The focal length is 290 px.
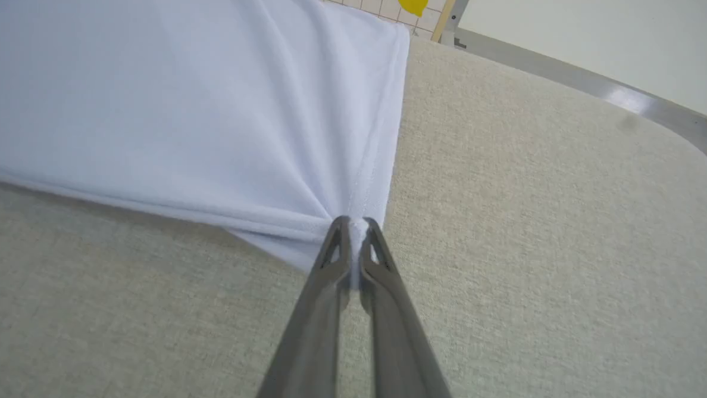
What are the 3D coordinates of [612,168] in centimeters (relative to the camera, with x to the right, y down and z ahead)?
(21.8, -2.5, 24.8)

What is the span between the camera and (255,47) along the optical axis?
0.21 meters

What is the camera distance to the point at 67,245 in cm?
14.1

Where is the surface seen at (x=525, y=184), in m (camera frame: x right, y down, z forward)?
(0.124, -0.010, 0.215)

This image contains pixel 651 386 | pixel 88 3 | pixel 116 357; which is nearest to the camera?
pixel 116 357

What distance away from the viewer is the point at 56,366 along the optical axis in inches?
4.67

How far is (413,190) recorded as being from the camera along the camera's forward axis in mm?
192

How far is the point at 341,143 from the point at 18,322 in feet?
0.59

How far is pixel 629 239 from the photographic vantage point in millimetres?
210

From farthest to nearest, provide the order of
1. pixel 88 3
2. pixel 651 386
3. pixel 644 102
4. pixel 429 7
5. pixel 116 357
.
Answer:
pixel 644 102
pixel 429 7
pixel 88 3
pixel 651 386
pixel 116 357

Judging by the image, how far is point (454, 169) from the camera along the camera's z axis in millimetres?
209

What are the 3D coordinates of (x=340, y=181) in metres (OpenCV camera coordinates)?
(-0.007, -0.009, 0.157)

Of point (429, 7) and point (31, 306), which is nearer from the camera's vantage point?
point (31, 306)

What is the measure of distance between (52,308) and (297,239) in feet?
0.39

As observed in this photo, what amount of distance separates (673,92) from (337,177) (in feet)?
4.14

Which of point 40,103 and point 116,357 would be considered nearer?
point 116,357

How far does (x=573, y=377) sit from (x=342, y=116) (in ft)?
0.63

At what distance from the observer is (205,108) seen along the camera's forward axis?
0.18 meters

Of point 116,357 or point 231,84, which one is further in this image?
point 231,84

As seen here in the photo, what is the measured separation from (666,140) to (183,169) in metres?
0.44

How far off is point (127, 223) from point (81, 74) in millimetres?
119

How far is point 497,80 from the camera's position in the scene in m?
0.29

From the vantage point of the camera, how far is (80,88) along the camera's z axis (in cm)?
17.8
